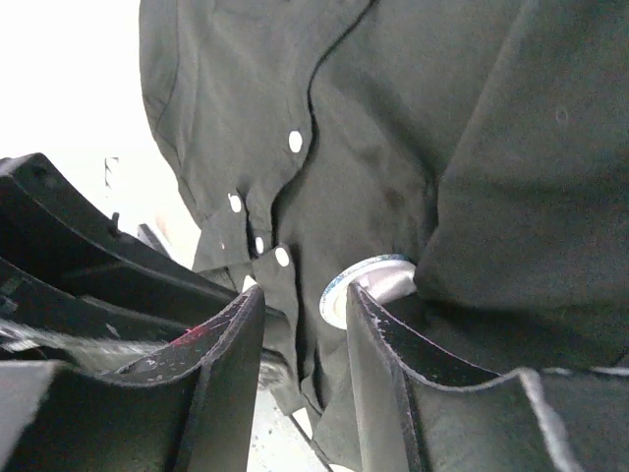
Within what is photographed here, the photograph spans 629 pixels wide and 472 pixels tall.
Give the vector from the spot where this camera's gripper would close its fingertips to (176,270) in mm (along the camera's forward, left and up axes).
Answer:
(7, 52, 7)

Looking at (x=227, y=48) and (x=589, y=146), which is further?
(x=227, y=48)

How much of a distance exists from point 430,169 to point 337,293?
5.9 cm

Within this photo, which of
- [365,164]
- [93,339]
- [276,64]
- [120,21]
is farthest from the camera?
[120,21]

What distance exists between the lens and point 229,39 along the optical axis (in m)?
0.26

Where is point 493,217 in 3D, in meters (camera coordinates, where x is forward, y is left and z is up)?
(0.110, -0.052, 0.006)

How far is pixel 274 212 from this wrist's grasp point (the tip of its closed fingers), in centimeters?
10.8

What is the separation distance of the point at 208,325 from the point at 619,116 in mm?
114

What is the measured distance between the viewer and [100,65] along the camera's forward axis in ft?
1.82

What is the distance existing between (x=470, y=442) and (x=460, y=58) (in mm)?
136

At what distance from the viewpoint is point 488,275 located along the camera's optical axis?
0.368 ft

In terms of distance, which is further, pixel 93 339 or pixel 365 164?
pixel 365 164

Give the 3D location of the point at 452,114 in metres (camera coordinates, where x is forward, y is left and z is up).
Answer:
(0.145, -0.052, 0.047)

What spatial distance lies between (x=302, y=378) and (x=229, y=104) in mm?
194

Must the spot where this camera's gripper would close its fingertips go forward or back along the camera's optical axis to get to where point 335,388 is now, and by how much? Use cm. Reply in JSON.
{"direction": "forward", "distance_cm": 5.3}

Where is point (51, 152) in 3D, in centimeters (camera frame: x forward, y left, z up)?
(58.7, 40.5, 13.3)

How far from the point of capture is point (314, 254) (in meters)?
0.22

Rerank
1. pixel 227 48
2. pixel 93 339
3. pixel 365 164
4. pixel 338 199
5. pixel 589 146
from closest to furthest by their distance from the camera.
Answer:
pixel 589 146 → pixel 93 339 → pixel 365 164 → pixel 338 199 → pixel 227 48

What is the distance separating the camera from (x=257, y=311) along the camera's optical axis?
0.13 meters

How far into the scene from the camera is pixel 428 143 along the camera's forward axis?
0.498ft

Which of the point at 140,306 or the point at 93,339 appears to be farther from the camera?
the point at 140,306

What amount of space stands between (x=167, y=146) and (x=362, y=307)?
0.33m

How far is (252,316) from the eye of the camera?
11.6cm

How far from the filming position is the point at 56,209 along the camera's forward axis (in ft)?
0.44

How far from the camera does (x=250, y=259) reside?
270mm

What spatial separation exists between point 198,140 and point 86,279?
0.682 feet

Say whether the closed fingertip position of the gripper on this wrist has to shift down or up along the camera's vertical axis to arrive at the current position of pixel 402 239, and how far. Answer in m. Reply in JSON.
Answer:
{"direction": "up", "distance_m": 0.020}
